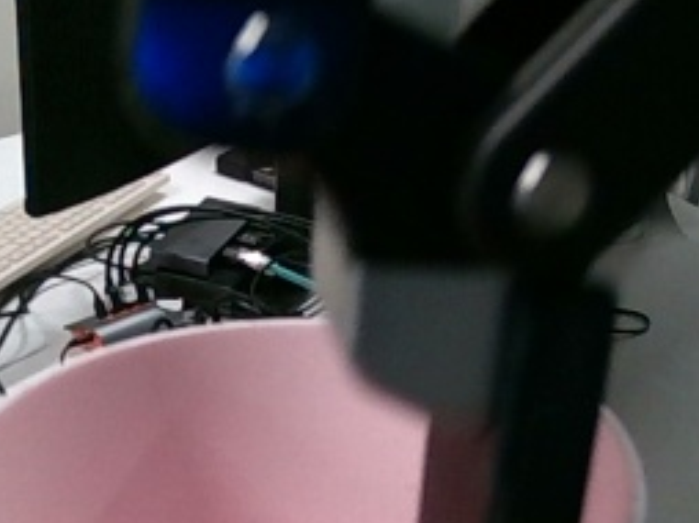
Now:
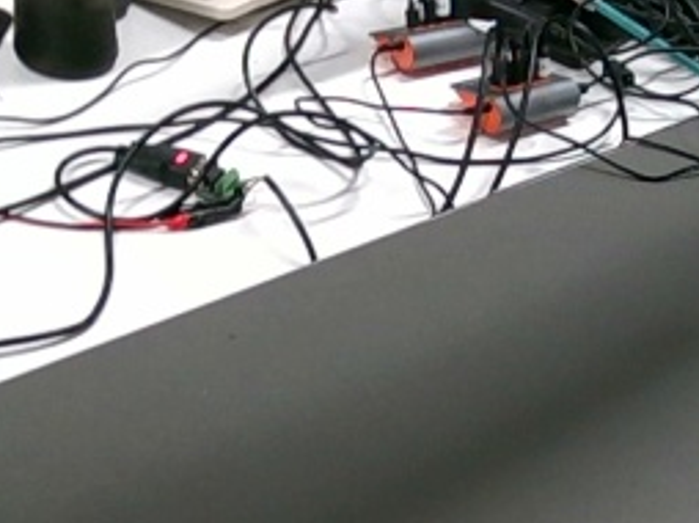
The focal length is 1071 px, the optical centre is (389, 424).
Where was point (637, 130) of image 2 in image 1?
hidden
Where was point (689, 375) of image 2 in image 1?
out of view
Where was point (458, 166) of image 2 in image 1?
hidden
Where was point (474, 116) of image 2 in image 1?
hidden
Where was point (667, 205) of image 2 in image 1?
hidden
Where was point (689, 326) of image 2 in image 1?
out of view
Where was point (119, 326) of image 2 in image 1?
out of view
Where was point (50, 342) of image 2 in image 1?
out of view
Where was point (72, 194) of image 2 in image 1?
out of view
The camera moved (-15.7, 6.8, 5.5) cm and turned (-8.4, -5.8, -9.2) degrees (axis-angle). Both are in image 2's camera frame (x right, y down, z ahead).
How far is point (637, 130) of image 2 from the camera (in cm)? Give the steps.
Match in image 1: hidden, so can't triangulate
Depth ≈ 89.5 cm
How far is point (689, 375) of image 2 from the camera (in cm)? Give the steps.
Match in image 1: out of view, so can't triangulate
Depth ≈ 67.6 cm
